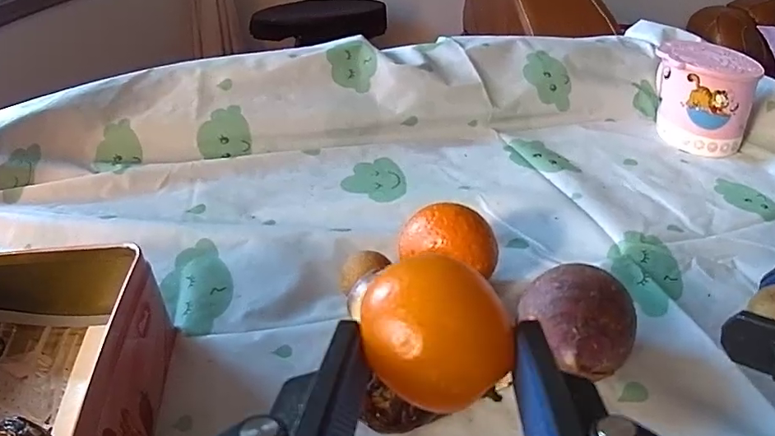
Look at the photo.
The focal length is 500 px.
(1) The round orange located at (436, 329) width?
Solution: approximately 1.3 inches
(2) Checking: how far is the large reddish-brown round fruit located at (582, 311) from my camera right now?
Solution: approximately 6.9 inches
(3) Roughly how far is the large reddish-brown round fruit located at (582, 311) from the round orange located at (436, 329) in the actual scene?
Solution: approximately 3.5 inches
